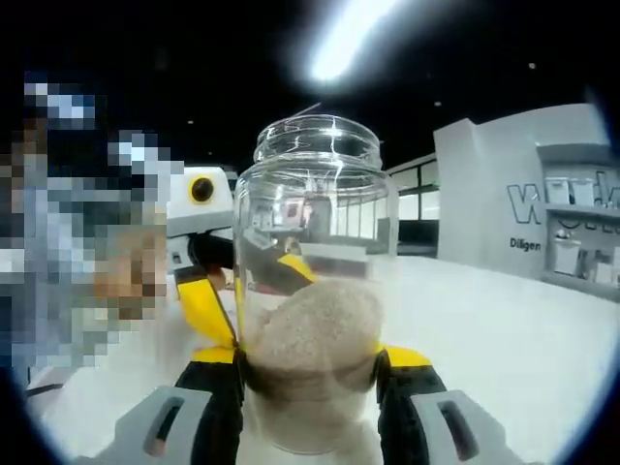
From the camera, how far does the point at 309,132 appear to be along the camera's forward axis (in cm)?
8.0

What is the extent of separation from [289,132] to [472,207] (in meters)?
2.81

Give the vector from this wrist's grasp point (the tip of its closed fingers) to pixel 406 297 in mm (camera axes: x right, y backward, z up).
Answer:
(186, -253, -39)

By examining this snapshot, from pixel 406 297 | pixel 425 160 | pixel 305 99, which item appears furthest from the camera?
pixel 425 160

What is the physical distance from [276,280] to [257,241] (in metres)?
0.02

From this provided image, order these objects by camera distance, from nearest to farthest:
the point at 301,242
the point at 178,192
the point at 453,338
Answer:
1. the point at 301,242
2. the point at 178,192
3. the point at 453,338

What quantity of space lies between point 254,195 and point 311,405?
0.324ft

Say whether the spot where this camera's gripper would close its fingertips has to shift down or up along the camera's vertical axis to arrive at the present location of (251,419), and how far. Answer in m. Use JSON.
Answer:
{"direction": "down", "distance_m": 0.056}

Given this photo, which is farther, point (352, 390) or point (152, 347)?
point (152, 347)

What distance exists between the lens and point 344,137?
7.9 cm

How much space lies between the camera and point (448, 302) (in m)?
0.33

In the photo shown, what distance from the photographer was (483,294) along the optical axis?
370 millimetres

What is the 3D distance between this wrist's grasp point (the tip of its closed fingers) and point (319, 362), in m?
0.06

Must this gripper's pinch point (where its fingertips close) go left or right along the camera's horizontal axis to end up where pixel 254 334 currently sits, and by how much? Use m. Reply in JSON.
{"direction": "left", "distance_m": 0.037}

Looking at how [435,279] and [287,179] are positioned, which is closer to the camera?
[287,179]

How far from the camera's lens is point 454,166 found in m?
2.09

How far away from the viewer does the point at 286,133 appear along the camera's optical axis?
82 mm

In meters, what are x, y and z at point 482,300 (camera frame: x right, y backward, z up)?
(0.380, -0.322, -0.107)

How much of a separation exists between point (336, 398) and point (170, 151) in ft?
14.92

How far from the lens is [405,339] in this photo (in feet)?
0.71

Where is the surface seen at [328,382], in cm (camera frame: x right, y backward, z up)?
(0.8, -7.5, -5.6)

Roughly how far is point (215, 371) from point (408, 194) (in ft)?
15.04

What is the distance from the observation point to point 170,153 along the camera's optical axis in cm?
308.0

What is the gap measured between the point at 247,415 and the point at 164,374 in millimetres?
88

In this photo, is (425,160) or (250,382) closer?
(250,382)

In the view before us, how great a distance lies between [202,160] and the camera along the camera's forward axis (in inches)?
146.74

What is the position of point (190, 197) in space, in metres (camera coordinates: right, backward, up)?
(-0.110, -0.160, 0.051)
